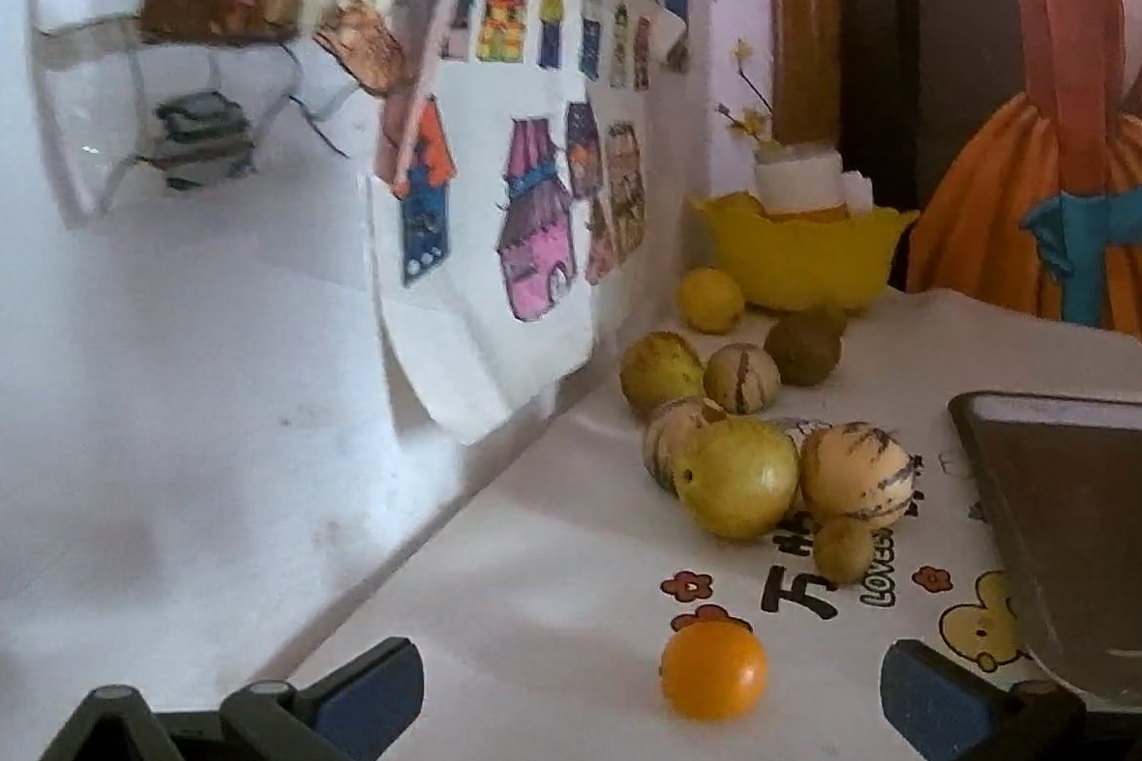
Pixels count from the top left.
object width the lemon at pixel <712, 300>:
0.057 m.
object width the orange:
0.034 m.
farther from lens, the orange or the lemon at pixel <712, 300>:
The lemon.
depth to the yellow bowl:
0.608 m.
